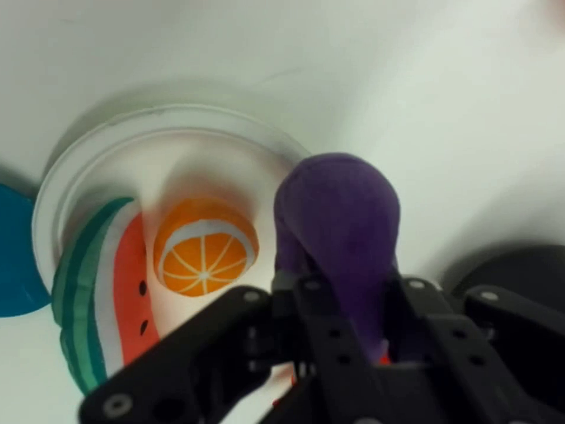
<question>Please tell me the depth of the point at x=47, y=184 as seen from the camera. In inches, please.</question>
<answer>8.9 in</answer>
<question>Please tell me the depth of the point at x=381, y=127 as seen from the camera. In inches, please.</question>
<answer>9.3 in</answer>
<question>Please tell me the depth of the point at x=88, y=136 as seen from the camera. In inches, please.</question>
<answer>8.6 in</answer>
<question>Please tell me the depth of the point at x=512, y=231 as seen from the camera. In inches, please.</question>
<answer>10.8 in</answer>
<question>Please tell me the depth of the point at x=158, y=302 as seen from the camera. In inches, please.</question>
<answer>10.4 in</answer>
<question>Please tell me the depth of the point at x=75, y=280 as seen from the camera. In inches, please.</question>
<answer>7.5 in</answer>
